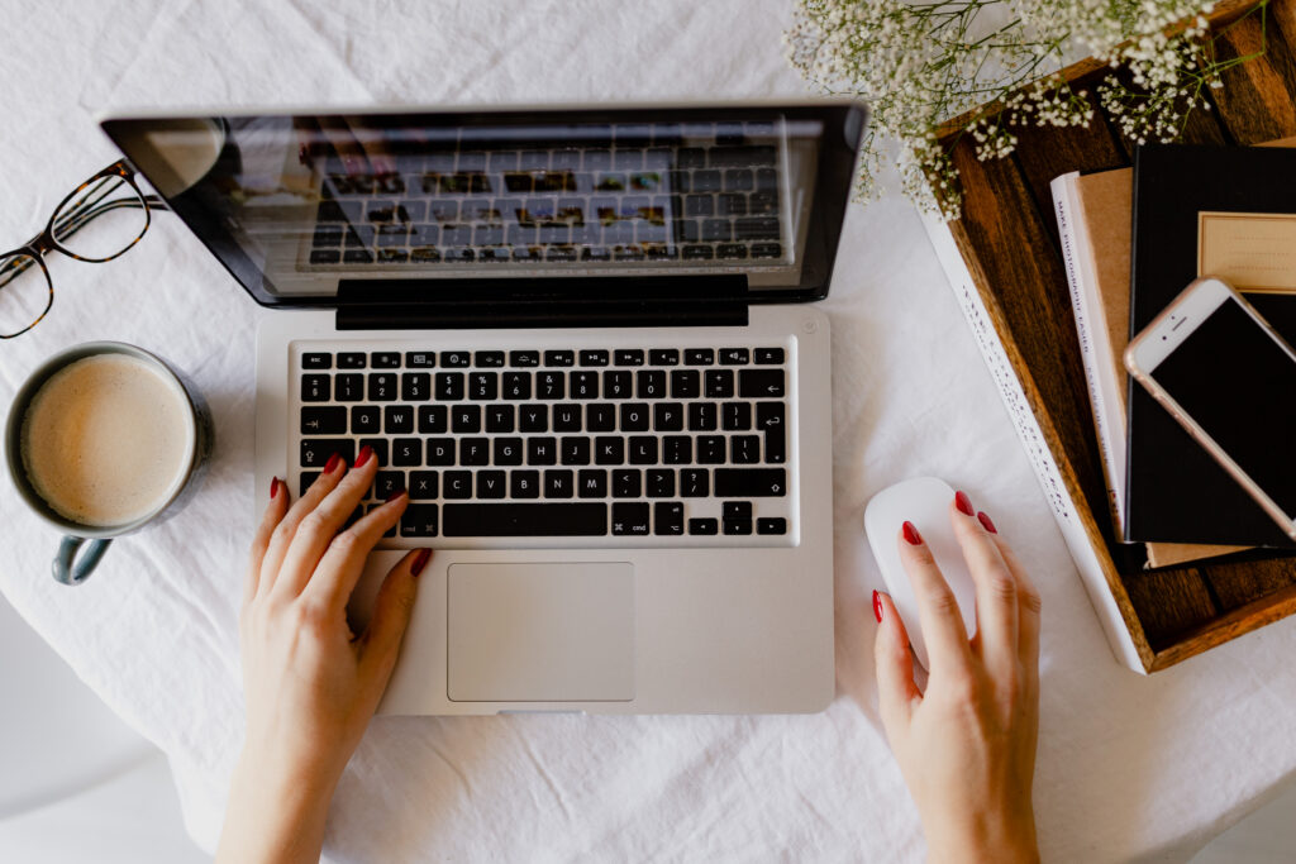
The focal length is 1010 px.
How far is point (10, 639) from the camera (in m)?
0.676
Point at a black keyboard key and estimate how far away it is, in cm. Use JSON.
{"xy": [525, 520], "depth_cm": 55.2}
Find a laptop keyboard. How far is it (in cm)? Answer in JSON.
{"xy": [560, 439], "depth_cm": 55.3}
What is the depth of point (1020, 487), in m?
0.572
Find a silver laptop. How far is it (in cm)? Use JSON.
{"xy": [553, 376], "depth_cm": 55.7}
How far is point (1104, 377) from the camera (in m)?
0.527
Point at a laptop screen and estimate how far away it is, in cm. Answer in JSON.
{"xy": [508, 196], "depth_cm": 47.0}
